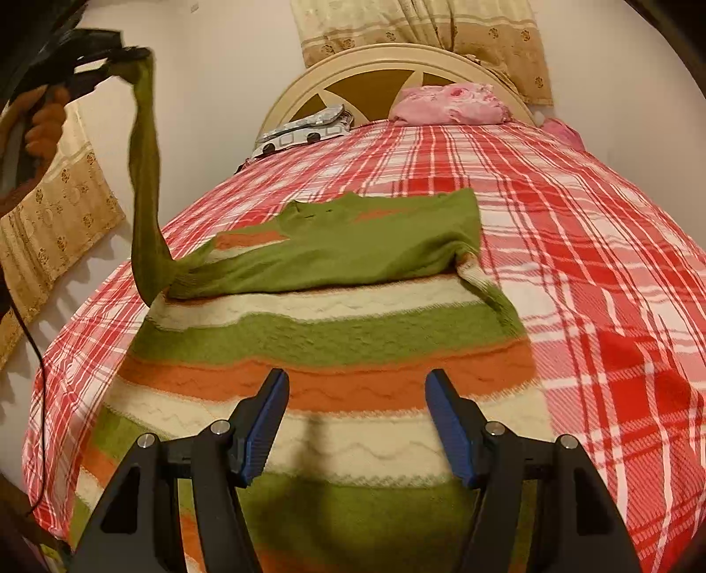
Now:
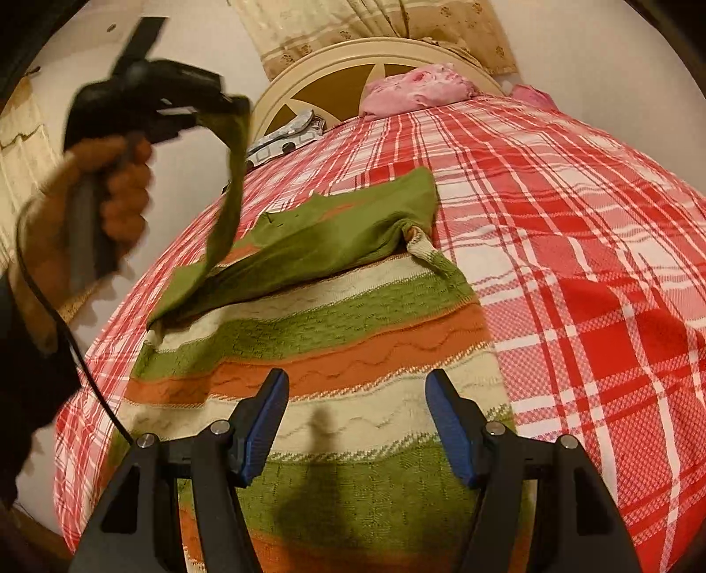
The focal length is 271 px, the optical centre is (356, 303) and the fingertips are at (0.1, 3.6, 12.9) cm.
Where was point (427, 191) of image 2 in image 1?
[474, 215]
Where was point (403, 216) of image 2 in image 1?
[457, 238]
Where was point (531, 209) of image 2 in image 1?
[568, 253]
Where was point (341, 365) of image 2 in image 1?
[394, 384]
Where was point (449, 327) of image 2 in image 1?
[504, 360]
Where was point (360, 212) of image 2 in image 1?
[404, 223]
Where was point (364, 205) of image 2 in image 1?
[406, 215]
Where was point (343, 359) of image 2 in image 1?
[396, 378]
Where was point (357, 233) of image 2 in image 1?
[406, 245]
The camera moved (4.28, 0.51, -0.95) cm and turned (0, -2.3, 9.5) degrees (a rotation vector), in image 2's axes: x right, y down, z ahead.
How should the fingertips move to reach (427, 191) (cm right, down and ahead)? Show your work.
Same point in image 1: (474, 215)
Lens distortion: too large to triangulate
Depth ≈ 26.7 cm
Right of the camera ≈ 7.7 cm
Down from the camera ≈ -12.1 cm
Offset = (right, down, depth) − fingertips = (7.7, -12.1, 26.7) − (0.1, 3.6, 12.9) = (7.6, -15.7, 13.8) cm
Between the fingers? no
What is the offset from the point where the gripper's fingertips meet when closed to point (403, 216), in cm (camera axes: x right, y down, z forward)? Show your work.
Same point in image 1: (457, 238)
Lens distortion: too large to triangulate
Depth ≈ 22.0 cm
Right of the camera ≈ 4.0 cm
Down from the camera ≈ -7.5 cm
Offset = (right, down, depth) − fingertips = (4.0, -7.5, 22.0) − (0.1, 3.6, 12.9) = (3.9, -11.1, 9.1) cm
Between the fingers? no
